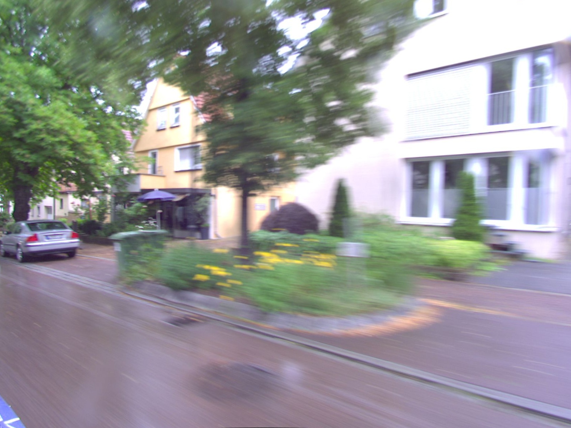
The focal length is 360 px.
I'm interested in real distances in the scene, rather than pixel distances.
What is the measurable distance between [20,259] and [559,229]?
17261mm

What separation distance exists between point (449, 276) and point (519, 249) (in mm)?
4602

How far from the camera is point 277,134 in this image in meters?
5.77

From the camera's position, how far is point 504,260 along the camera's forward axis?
9.06m

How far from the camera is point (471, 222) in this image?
1001 centimetres

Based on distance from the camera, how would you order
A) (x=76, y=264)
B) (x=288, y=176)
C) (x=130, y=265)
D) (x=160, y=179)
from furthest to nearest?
(x=160, y=179) > (x=76, y=264) > (x=130, y=265) > (x=288, y=176)

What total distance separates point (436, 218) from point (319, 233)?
3941mm

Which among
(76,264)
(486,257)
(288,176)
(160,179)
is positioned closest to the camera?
(288,176)

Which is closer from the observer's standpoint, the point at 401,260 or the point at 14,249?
the point at 401,260

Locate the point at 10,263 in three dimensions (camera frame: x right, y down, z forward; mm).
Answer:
(-9342, 1630, 11599)

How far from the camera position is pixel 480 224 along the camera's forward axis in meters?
9.95

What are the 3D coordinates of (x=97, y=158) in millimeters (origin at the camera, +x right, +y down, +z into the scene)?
(-7138, -2037, 13145)

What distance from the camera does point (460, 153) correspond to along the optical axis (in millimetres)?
11362

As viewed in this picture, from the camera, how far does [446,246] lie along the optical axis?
7.98 meters

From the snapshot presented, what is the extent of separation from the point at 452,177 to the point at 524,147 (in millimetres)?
7861

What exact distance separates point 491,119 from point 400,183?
312cm

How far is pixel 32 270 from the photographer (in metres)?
10.5

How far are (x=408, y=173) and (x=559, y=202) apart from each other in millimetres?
4361

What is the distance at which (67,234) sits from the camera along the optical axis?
12.1m

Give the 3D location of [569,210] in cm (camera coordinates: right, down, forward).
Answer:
(938, -10, 1237)

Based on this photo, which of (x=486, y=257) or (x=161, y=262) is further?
(x=486, y=257)

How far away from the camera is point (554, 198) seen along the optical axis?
11.2 metres
